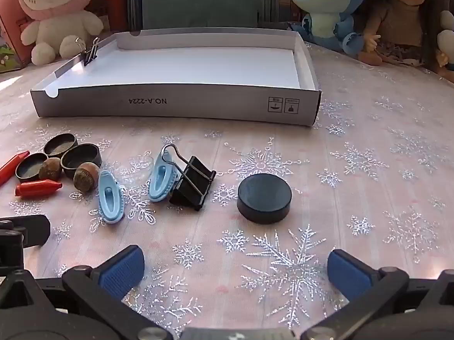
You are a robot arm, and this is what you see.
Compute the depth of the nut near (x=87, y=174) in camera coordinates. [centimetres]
18.2 centimetres
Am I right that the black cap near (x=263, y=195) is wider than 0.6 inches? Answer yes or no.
yes
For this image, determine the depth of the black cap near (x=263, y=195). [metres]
0.175 metres
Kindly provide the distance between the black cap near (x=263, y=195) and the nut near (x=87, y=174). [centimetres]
12.1 centimetres
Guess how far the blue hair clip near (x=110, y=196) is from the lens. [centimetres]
17.6 centimetres
